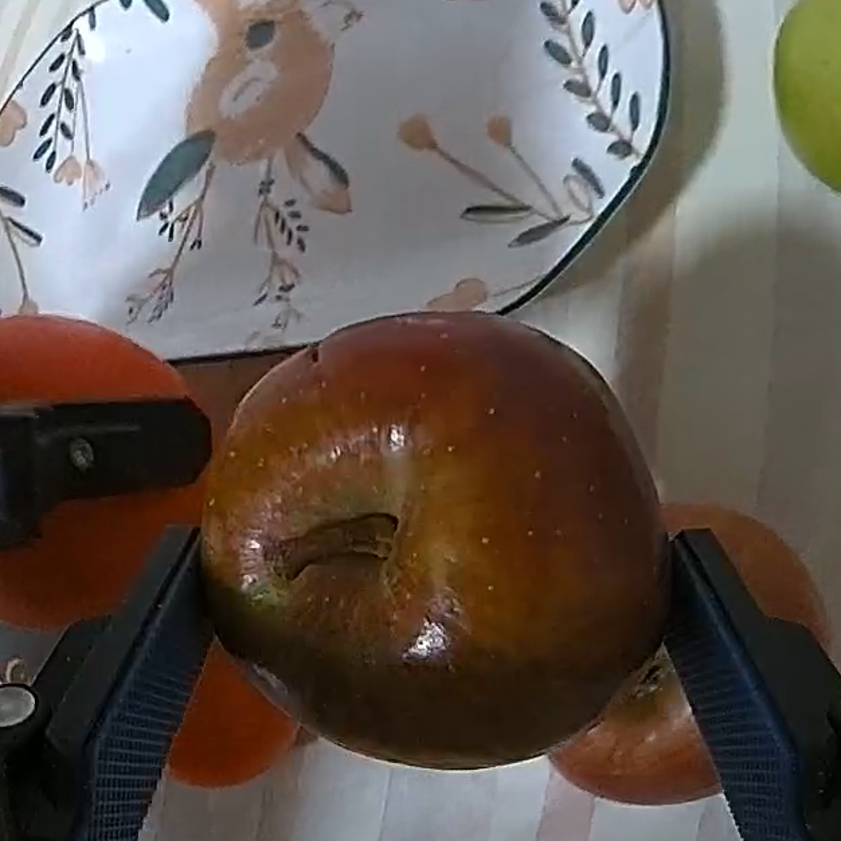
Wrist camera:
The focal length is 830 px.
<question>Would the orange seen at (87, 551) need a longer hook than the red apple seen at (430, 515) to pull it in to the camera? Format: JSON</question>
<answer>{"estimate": "yes"}</answer>
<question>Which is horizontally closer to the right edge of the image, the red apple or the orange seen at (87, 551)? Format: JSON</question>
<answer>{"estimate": "the red apple"}</answer>
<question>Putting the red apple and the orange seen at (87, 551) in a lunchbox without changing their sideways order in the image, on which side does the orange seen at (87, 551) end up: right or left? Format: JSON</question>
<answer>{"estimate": "left"}</answer>
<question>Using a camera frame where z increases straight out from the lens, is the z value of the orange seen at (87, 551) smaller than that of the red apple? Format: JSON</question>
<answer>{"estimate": "no"}</answer>
